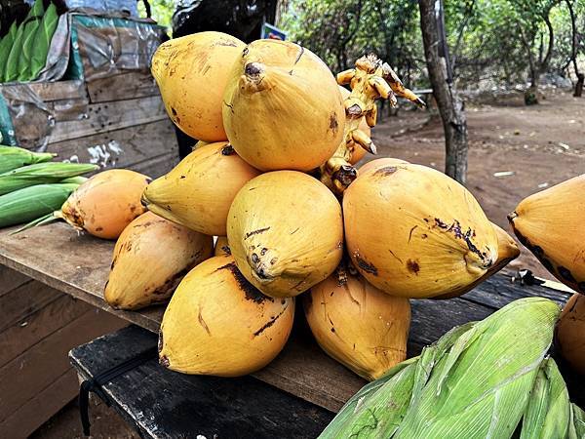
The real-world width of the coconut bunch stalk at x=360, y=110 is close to 0.111 m.
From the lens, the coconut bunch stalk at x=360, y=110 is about 0.877 m away.
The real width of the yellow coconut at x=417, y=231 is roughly 0.165 m.
